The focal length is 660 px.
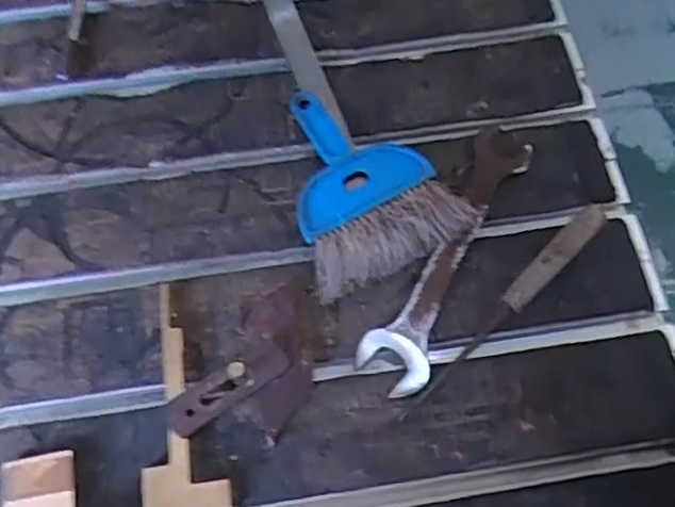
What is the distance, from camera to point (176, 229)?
557 millimetres

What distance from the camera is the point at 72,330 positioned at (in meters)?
0.526

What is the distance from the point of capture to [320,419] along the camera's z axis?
500mm

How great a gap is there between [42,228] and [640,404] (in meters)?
0.504

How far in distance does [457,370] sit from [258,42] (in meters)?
0.375

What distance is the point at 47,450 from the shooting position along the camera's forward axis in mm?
486

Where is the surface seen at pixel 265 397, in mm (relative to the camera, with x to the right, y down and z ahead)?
(-54, 109, 496)

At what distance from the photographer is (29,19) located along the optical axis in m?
0.610

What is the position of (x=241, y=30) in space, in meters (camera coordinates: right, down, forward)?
(-0.096, -0.222, 0.653)

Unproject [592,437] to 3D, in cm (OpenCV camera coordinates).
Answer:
(19.3, 13.9, 49.6)

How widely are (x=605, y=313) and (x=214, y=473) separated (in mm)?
332

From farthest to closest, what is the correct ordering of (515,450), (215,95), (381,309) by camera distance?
1. (215,95)
2. (381,309)
3. (515,450)

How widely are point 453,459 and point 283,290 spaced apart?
0.184 metres

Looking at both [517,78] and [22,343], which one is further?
[517,78]

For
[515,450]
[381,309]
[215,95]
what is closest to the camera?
[515,450]

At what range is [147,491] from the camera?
0.473 metres

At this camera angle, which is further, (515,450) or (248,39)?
(248,39)

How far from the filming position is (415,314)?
1.700 feet

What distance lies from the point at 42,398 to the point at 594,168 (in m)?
0.498

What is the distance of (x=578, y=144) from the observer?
600mm

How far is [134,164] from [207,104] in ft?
0.280

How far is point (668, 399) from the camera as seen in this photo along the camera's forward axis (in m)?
0.503
